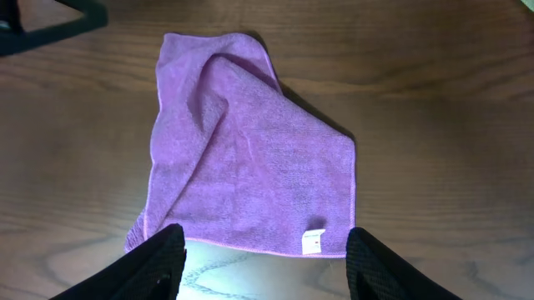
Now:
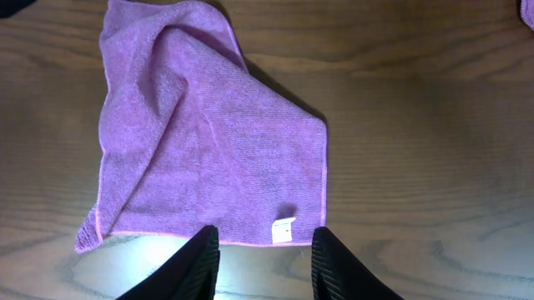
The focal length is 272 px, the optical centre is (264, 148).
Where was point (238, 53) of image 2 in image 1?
[273, 78]
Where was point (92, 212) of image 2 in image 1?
[140, 217]
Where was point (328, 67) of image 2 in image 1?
[356, 89]
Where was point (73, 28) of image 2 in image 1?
[134, 58]
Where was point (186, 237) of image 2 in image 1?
[221, 244]
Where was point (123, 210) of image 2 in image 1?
[167, 216]
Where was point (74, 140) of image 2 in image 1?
[129, 152]
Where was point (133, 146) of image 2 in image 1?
[179, 158]
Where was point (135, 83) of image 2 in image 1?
[185, 103]
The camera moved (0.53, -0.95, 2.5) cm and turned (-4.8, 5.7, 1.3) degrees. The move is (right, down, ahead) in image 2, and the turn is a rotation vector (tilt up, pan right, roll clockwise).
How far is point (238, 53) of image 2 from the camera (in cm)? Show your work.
Same point in image 1: (273, 78)
Lens distortion: small
Corrected for the turn = (273, 78) rotated by (4.8, -5.7, -1.3) degrees = (244, 53)
Parallax in x = 244 - 238 = 6 px, too small to triangulate
Depth ≈ 28.6 cm
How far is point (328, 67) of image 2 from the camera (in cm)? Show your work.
Same point in image 1: (356, 89)
Lens distortion: small
Corrected for the turn = (356, 89) rotated by (4.8, -5.7, -1.3) degrees = (327, 65)
Parallax in y = 65 - 67 = -2 px, too small to triangulate
Depth ≈ 29.4 cm
